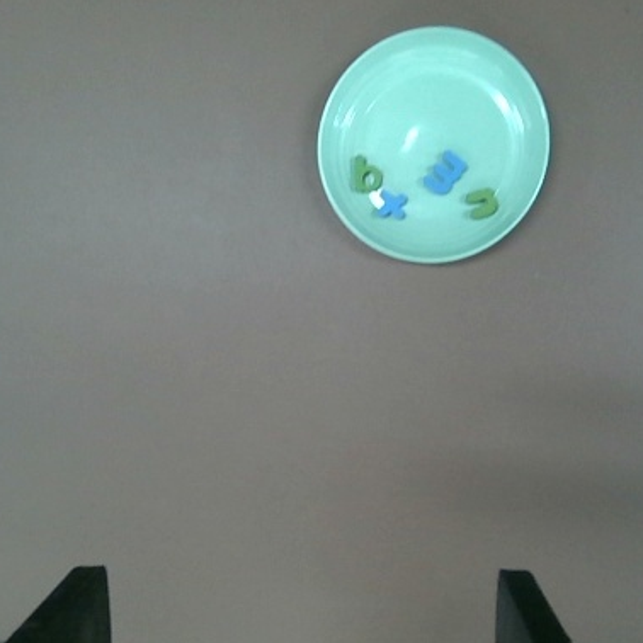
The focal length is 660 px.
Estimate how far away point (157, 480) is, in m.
0.649
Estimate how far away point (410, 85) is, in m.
0.586
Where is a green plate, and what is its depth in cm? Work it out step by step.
Position in the image: (432, 70)
Endpoints: (433, 28), (433, 264)
Size in pixels = 264 - 28 = 236 px
Physical size ~ 20.2 cm
Distance = focal length * physical size / size in pixels = 660 * 20.2 / 236 = 56.5 cm
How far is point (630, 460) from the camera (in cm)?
60.6
